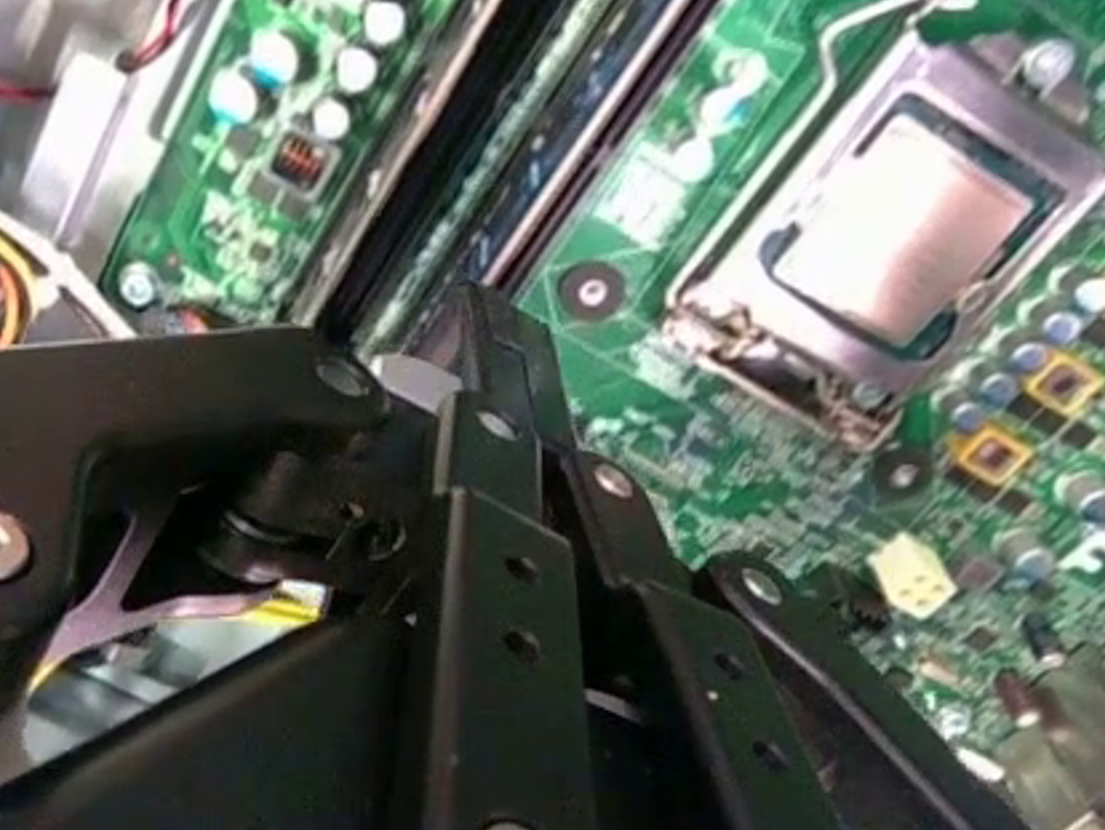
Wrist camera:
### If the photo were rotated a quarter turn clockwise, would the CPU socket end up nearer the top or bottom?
Bottom

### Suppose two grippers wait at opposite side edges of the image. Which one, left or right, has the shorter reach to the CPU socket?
Right

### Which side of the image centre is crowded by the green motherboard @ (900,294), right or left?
Right

